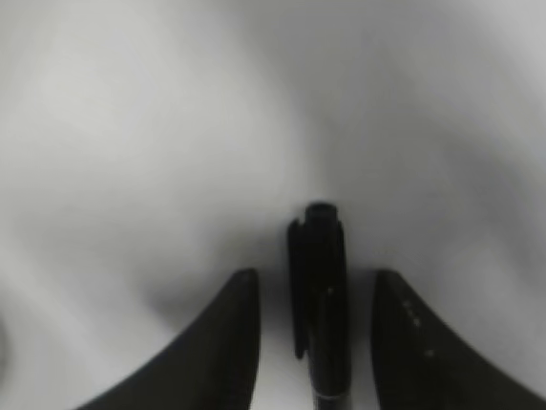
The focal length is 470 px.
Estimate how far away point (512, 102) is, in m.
0.105
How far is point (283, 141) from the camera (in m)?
0.107
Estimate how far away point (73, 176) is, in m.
0.108
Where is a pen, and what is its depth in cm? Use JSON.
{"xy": [317, 253], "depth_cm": 10.7}
